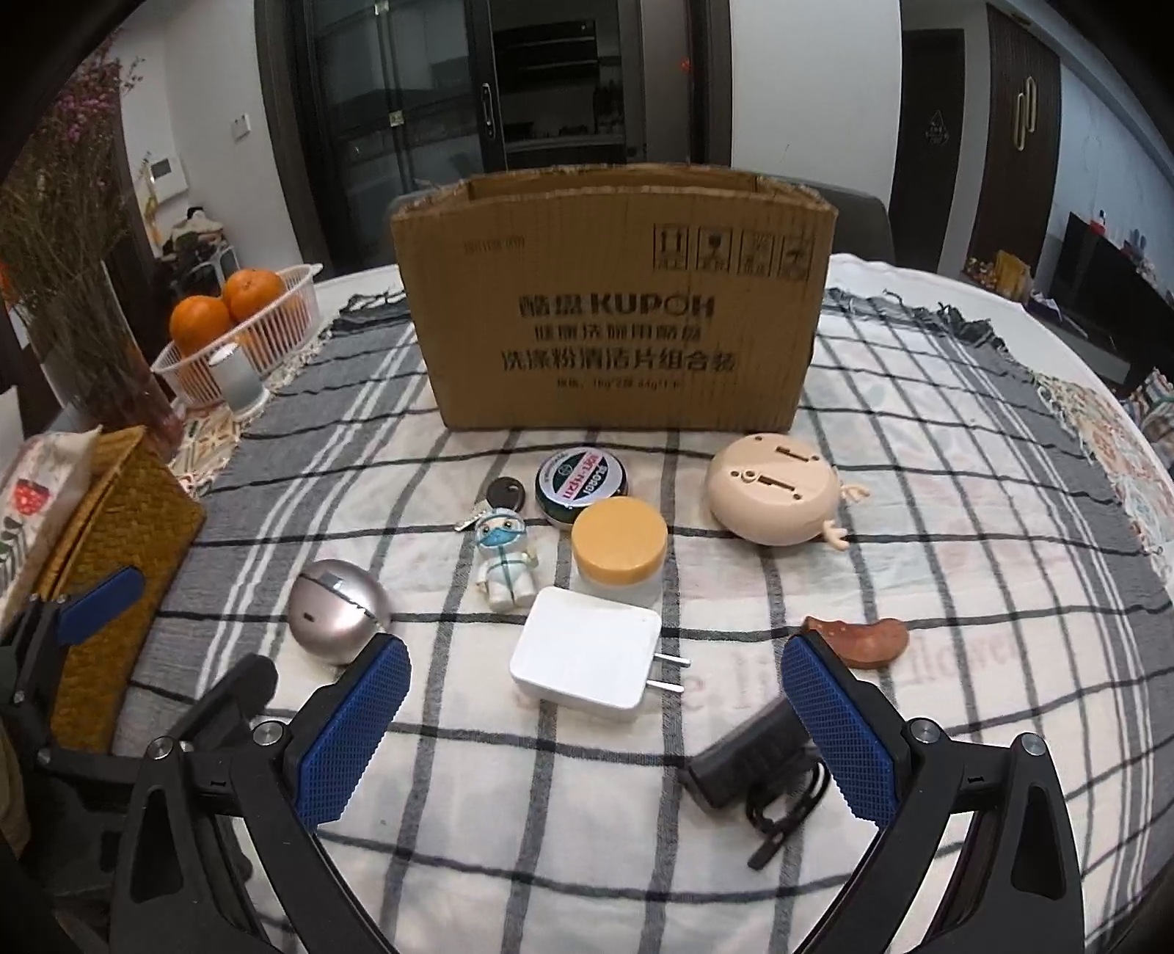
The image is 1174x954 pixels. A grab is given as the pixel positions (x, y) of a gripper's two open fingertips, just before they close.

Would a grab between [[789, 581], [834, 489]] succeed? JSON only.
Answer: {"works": true}

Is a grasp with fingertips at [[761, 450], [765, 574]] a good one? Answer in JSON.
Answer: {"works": false, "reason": "blocked"}

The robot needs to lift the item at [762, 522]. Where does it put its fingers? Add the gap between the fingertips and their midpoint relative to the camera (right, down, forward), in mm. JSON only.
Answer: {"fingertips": [[695, 485], [845, 561]], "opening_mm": 90, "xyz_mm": [90, 8, 220]}

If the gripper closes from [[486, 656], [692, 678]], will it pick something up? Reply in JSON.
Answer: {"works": true}

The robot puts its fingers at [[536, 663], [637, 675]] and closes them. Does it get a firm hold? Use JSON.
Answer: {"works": false, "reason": "too_narrow"}

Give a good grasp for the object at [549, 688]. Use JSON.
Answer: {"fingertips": [[523, 594], [686, 633]]}

